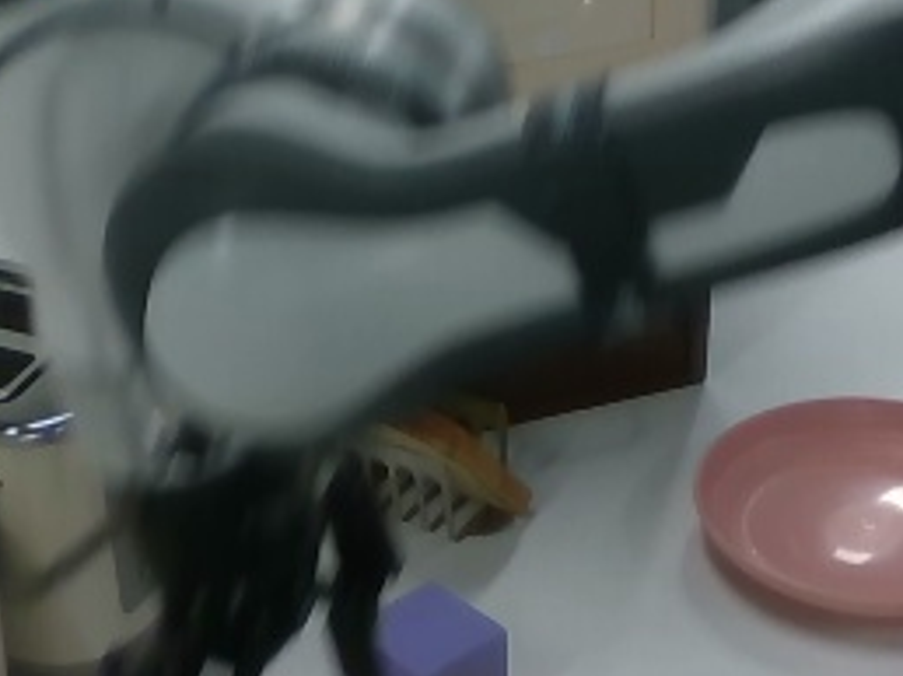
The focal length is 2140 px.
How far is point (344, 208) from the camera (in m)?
0.581
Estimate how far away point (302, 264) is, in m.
0.584
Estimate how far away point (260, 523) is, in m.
0.767
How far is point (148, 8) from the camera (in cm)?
67.4
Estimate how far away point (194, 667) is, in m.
0.820
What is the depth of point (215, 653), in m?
0.795
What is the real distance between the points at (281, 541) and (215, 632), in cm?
4.6
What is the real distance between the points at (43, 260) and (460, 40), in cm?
15.6
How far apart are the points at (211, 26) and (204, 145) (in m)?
0.083
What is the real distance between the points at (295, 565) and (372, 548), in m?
0.058
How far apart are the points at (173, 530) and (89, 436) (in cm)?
4.7
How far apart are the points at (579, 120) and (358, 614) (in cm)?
34.7
